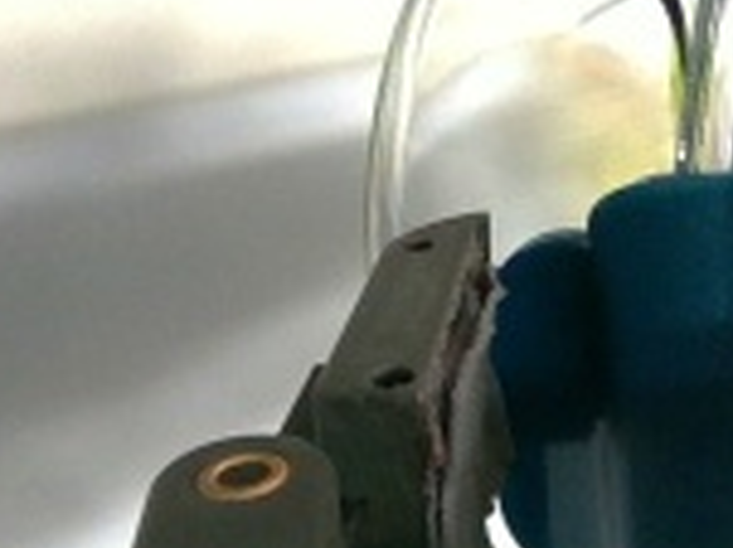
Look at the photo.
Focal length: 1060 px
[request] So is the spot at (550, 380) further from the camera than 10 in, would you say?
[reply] No
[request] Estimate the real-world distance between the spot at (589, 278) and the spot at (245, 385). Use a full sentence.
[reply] Taking depth into account, the spot at (589, 278) and the spot at (245, 385) are 18.7 cm apart.
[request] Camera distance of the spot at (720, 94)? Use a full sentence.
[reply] The depth of the spot at (720, 94) is 10.0 cm.
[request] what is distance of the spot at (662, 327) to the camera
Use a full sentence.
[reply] From the lens, the spot at (662, 327) is about 9.2 cm away.
